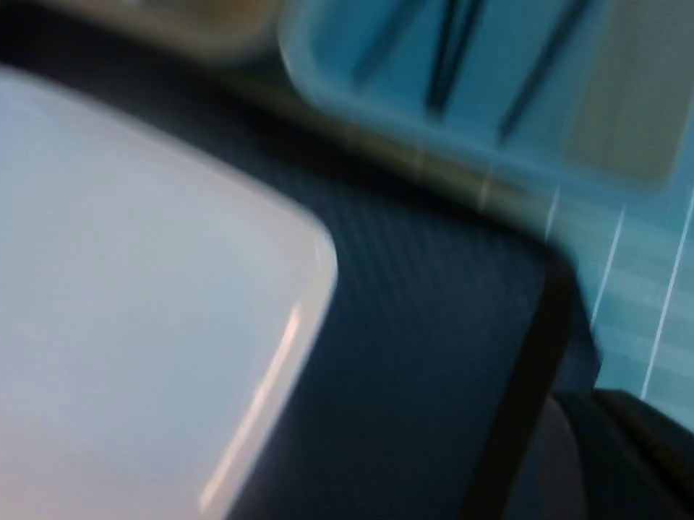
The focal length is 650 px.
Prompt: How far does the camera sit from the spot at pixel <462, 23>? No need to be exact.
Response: Along the camera's viewing axis, the spot at pixel <462, 23> is 38 cm out.

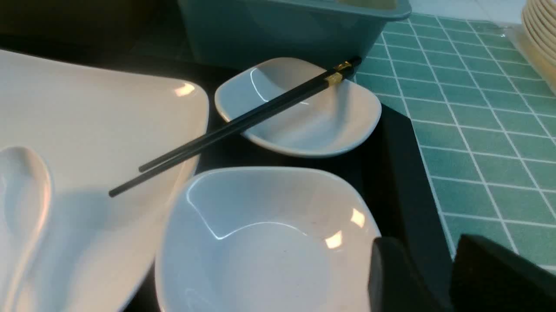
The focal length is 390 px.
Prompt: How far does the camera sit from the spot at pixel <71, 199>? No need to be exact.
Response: Along the camera's viewing axis, the spot at pixel <71, 199> is 24 cm out.

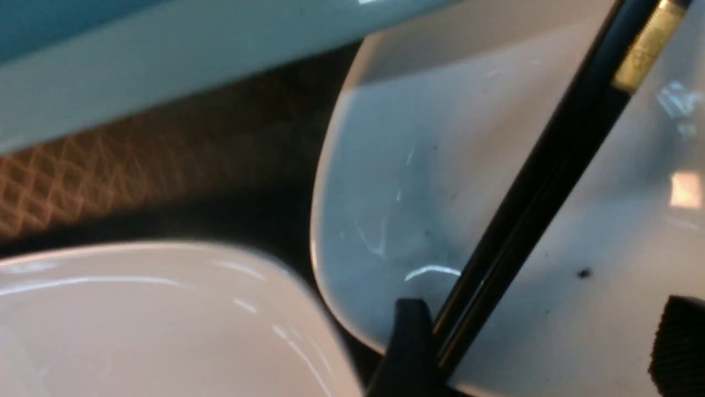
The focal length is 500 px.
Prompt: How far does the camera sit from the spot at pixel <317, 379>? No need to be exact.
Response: Along the camera's viewing axis, the spot at pixel <317, 379> is 20 cm out.

